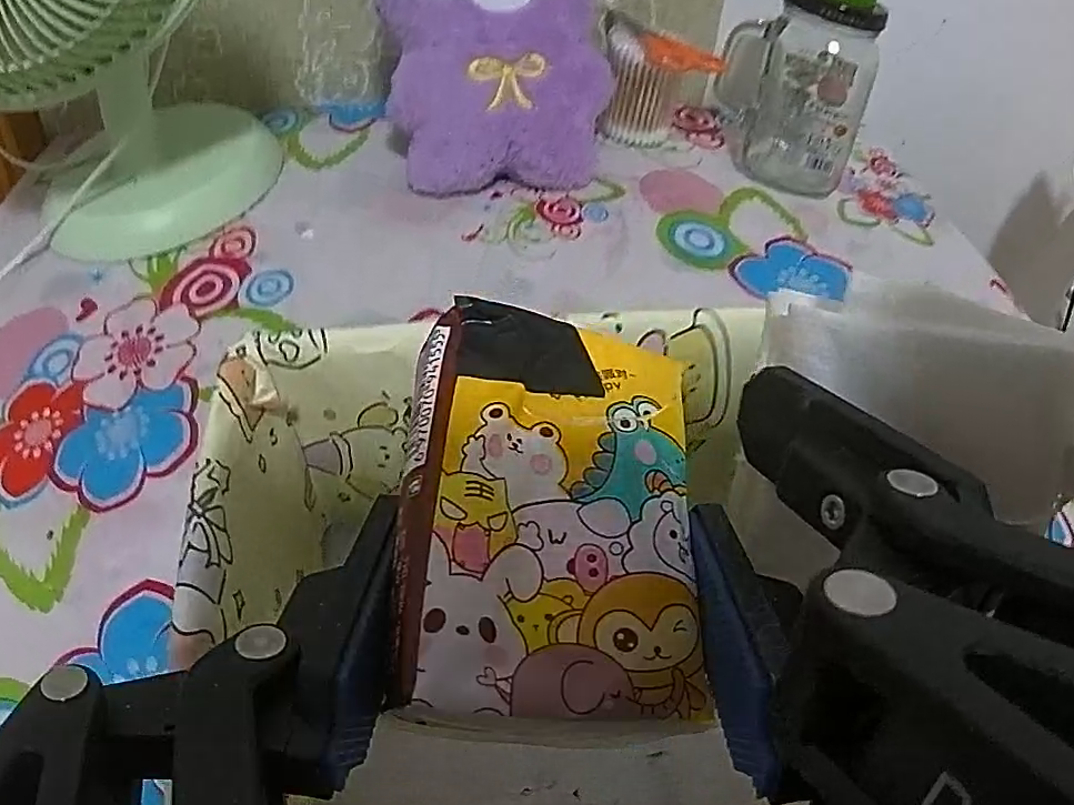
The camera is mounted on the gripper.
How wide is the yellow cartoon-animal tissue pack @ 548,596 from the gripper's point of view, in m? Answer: 0.045 metres.
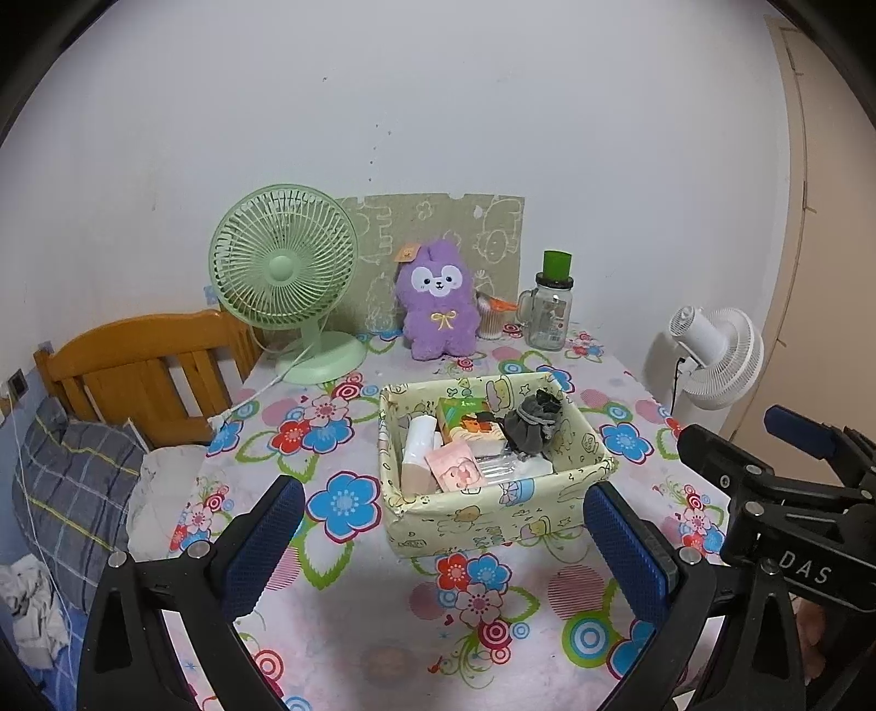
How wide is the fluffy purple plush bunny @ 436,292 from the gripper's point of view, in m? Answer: 0.125 metres.
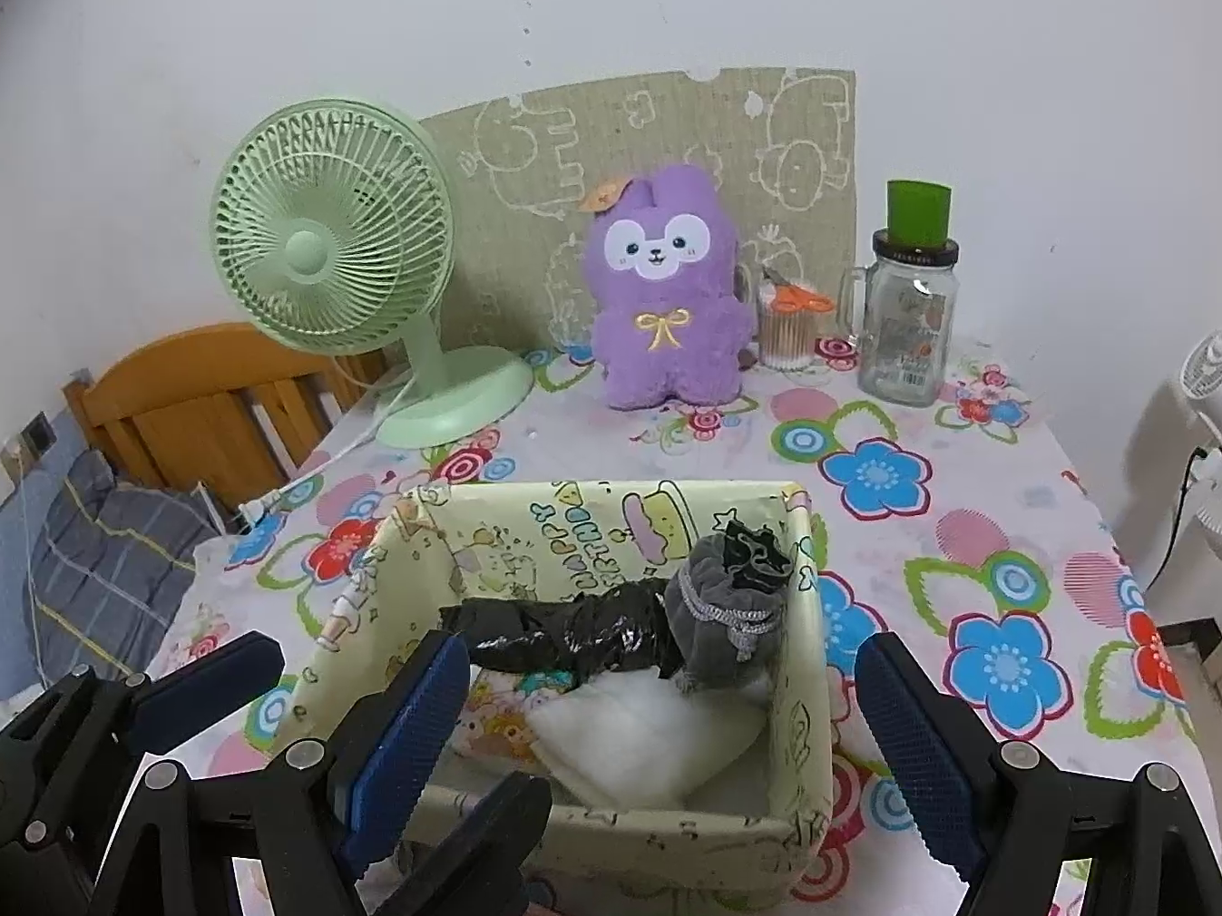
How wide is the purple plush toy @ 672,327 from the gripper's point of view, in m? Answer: 0.118 metres.
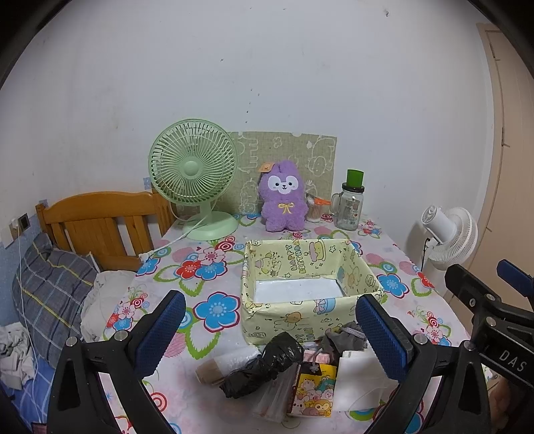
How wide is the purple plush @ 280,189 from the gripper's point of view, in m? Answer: 0.127 metres.
